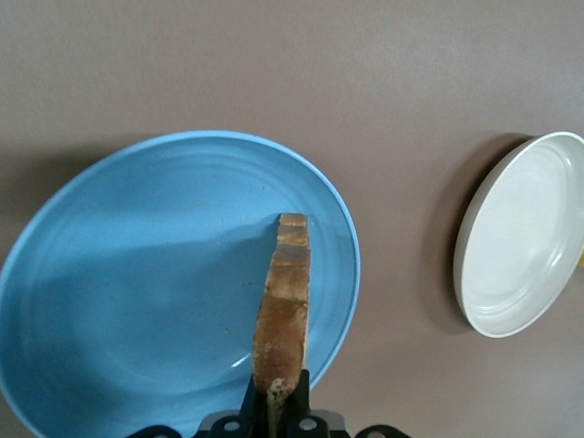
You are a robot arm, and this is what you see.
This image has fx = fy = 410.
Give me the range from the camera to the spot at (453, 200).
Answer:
approx. 34.0 centimeters
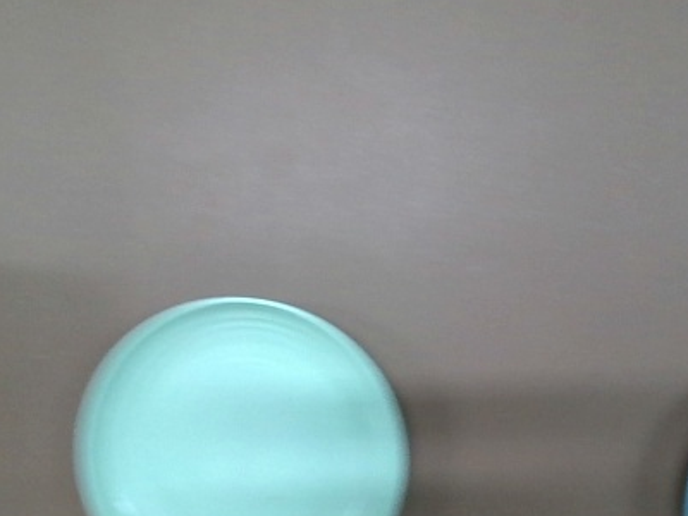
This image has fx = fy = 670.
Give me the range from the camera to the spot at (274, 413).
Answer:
approx. 41.1 centimeters
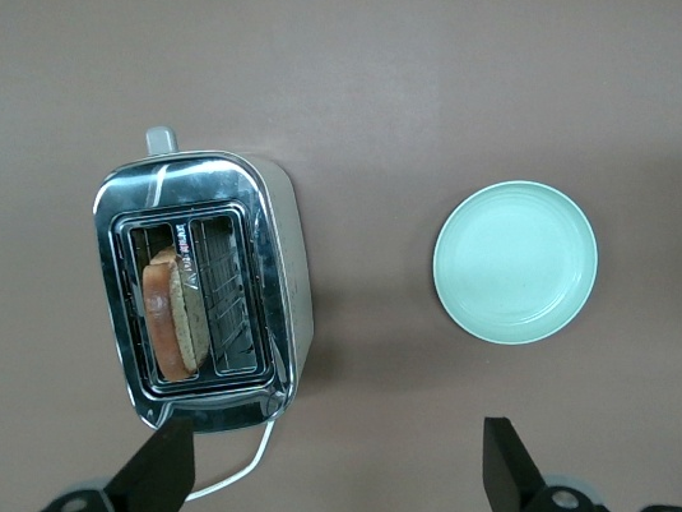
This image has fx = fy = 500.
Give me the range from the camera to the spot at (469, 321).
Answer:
approx. 59.9 centimeters
